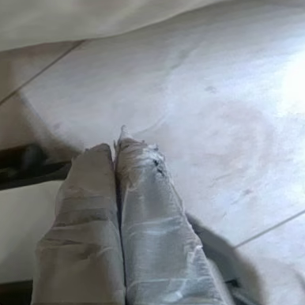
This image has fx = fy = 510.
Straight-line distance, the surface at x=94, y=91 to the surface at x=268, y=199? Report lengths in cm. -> 29
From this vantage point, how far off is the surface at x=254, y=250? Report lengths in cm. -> 75
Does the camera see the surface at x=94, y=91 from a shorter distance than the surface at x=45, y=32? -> nope
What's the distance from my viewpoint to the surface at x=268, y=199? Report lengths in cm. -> 74
